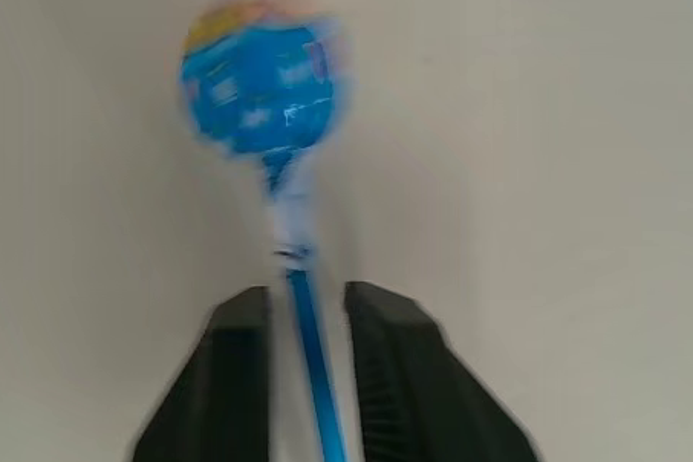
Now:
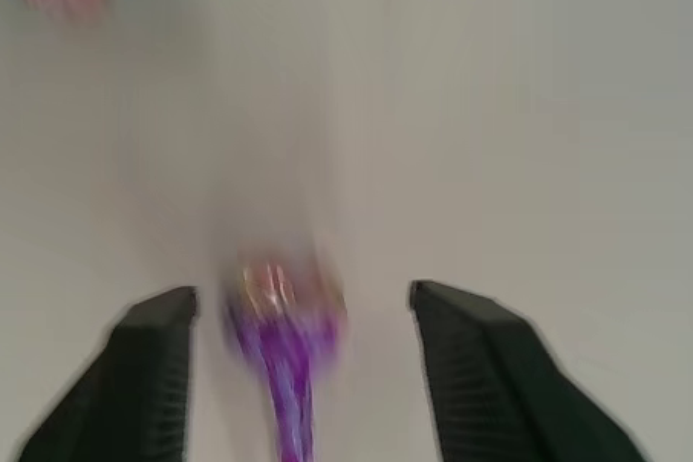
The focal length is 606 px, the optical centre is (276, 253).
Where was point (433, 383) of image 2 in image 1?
on the gripper
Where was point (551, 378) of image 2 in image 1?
on the gripper
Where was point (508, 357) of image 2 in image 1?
on the gripper
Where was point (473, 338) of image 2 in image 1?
on the gripper
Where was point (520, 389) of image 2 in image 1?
on the gripper
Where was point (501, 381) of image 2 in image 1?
on the gripper
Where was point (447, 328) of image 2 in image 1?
on the gripper
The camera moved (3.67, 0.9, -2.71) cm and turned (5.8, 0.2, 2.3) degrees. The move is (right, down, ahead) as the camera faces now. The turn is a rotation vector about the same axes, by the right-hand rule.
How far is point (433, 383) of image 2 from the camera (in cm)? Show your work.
Match in image 1: it moves with the camera, so can't triangulate
Estimated depth ≈ 9.3 cm
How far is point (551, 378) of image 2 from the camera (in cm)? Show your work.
Match in image 1: it moves with the camera, so can't triangulate
Estimated depth ≈ 6.8 cm
